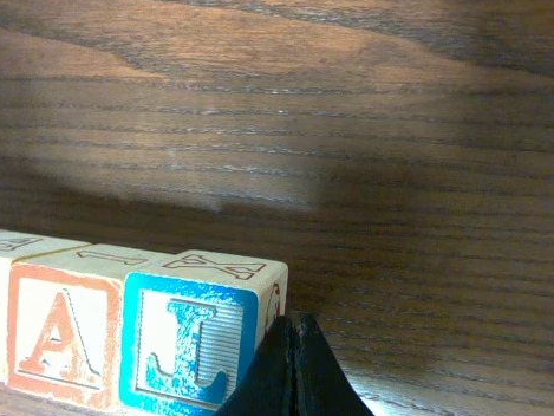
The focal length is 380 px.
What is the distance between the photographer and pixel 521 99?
0.295ft

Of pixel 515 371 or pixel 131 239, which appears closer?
pixel 515 371

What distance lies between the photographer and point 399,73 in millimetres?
96

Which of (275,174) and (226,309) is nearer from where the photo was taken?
(226,309)

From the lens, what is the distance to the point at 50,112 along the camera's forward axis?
11.9 cm

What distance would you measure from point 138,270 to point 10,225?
0.228 ft

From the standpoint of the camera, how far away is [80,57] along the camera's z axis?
0.380ft

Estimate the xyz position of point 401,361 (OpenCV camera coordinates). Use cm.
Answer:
(3.2, 4.0, 9.8)

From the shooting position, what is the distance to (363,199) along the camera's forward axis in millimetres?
99

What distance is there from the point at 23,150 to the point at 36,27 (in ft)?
0.13

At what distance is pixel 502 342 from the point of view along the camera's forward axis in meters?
0.09

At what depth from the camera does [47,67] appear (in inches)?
4.67

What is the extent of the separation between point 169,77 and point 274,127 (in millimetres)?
34

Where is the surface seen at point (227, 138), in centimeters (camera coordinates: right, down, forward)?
(-1.4, -1.9, 10.7)

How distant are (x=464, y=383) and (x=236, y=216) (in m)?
0.07

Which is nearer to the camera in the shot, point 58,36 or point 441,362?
point 441,362

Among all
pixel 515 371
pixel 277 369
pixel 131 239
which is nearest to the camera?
pixel 277 369

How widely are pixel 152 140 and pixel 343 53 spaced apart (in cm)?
5.8

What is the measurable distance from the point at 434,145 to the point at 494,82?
0.02 metres

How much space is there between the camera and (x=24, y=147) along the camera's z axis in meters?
0.12

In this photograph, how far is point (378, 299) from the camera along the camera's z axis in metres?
0.10

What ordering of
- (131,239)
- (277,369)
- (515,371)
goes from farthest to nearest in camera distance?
(131,239), (515,371), (277,369)

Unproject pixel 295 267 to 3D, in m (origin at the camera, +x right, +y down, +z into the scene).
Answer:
(0.005, 0.016, 0.104)
